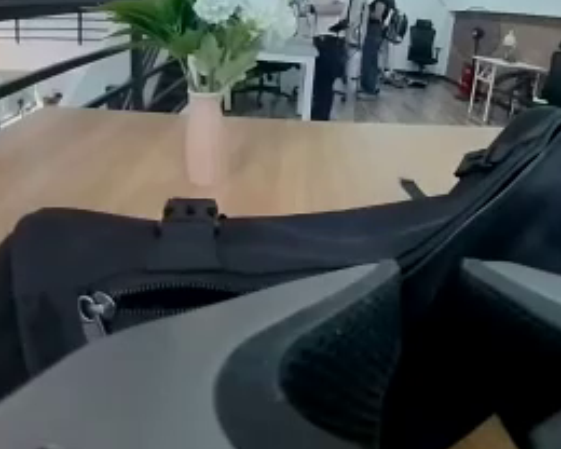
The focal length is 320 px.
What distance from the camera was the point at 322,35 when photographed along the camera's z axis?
78.62 inches

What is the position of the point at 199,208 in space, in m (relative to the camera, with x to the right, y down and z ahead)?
(-0.048, -0.009, 0.210)

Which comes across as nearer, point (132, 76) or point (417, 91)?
point (132, 76)

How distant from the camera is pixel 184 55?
1.262ft

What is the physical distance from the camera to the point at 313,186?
0.487 meters

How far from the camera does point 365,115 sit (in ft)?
10.371

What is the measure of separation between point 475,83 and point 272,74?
8.000 ft

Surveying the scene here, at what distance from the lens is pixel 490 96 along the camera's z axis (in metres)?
2.869

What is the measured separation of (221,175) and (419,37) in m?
5.349

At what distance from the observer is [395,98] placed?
3.781 m

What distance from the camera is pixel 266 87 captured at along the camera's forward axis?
11.427 ft

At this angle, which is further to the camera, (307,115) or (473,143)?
(307,115)

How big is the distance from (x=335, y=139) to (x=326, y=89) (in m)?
1.660

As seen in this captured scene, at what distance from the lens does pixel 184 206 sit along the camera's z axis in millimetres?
212

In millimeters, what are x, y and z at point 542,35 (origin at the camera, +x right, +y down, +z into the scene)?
(2812, -1993, 2365)

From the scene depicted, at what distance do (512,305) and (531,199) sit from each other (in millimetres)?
130

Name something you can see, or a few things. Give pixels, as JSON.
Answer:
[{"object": "bag", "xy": [162, 260]}]

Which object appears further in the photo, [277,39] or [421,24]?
[421,24]
